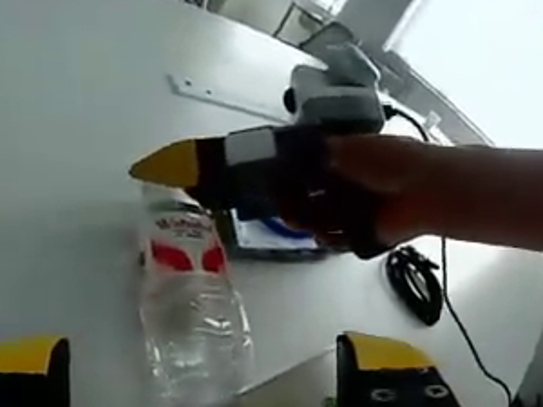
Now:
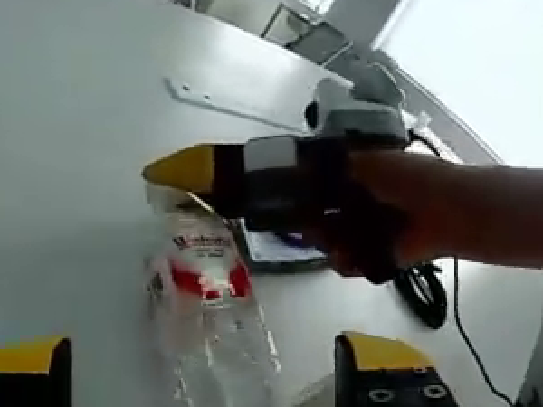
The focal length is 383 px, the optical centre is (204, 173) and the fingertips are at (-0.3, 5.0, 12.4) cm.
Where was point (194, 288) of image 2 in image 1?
[173, 265]
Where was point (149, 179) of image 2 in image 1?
[137, 177]
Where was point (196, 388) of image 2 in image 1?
[171, 362]
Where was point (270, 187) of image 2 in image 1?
[253, 179]
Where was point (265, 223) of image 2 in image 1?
[252, 212]
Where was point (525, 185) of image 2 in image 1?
[509, 165]
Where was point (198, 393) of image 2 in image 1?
[172, 367]
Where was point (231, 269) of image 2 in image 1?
[208, 249]
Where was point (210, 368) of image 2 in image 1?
[185, 341]
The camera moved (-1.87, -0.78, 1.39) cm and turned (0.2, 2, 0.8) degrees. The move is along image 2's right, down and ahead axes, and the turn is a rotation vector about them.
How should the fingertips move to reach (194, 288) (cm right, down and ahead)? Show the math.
Same point in image 1: (173, 265)
Lens distortion: small
With the camera's turn undone = (173, 265) rotated by (-0.2, -2, -0.8) degrees = (161, 267)
Disparity in x = 161 - 194 = -33 px
Pixels from centre = 161 - 204 = -43 px
Depth = (focal length * move right - pixels from centre * move ahead) / disparity = (383 * (-1.87) - (-43) * 1.39) / (-33) = (-716.21 - (-59.77)) / (-33) = -656.44 / (-33) = 19.9 cm
Right of the camera ~ -0.5 cm
Down from the camera ~ 6.2 cm
From the fingertips = (right, down, depth) - fingertips = (-0.5, 6.2, 19.9) - (-0.3, 5.0, 12.4) = (-0.2, 1.2, 7.5) cm
Between the fingers? no
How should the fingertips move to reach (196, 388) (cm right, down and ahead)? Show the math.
Same point in image 1: (171, 362)
Lens distortion: large, but it has little effect on this depth
With the camera's turn undone = (171, 362) rotated by (-0.2, -2, -0.8) degrees = (160, 365)
Disparity in x = 160 - 196 = -36 px
Pixels from centre = 160 - 204 = -44 px
Depth = (focal length * move right - pixels from centre * move ahead) / disparity = (383 * (-1.87) - (-44) * 1.39) / (-36) = (-716.21 - (-61.16)) / (-36) = -655.05 / (-36) = 18.2 cm
Right of the camera ~ -0.4 cm
Down from the camera ~ 11.5 cm
From the fingertips = (right, down, depth) - fingertips = (-0.4, 11.5, 18.2) - (-0.3, 5.0, 12.4) = (-0.1, 6.5, 5.8) cm
Between the fingers? no
